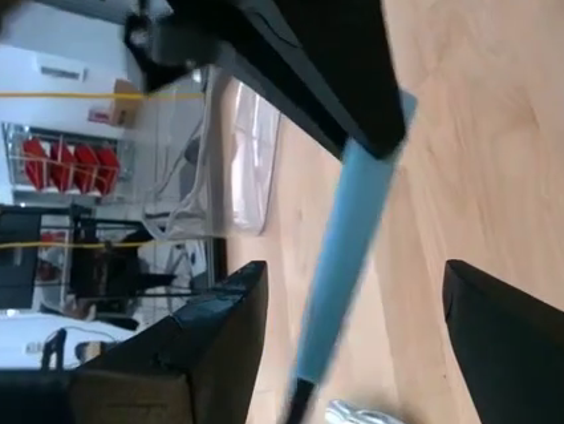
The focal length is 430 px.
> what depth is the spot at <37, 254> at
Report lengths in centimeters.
261.7
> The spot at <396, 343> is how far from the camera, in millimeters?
275
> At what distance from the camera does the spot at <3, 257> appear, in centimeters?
253.6
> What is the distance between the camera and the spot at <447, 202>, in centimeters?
24.5
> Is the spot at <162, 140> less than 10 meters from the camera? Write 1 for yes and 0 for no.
1
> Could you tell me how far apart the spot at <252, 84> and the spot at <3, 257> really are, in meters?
2.860
